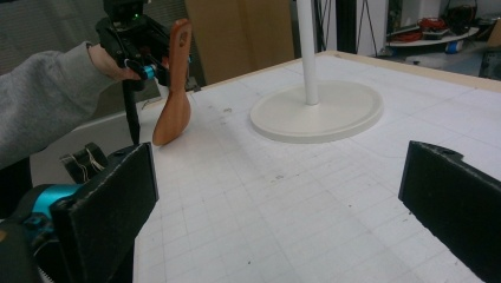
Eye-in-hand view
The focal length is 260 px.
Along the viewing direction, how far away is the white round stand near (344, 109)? 15.0 in
